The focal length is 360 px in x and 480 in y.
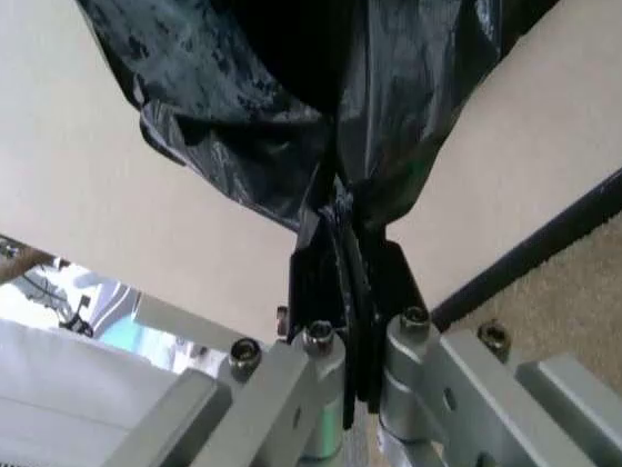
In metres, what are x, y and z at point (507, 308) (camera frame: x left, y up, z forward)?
(-0.310, -0.089, 0.578)

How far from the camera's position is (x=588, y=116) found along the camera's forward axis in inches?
15.83

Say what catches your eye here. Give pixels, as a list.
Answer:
- garbage bag (311, 63)

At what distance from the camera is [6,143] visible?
43.2cm

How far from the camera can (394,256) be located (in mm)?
120

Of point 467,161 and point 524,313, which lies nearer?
point 467,161

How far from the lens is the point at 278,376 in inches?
2.99

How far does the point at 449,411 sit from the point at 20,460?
121.1 centimetres

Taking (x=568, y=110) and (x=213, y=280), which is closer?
(x=568, y=110)

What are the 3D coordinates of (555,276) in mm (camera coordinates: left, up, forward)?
(-354, -46, 528)

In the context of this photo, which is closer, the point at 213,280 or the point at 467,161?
the point at 467,161

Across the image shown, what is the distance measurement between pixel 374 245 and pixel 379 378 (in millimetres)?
36

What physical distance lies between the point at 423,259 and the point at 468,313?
0.14 m

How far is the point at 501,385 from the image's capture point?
0.07 metres

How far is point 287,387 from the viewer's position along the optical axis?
0.239ft

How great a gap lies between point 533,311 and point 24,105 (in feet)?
2.33

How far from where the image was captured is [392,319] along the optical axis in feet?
0.32

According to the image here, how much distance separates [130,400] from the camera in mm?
1066
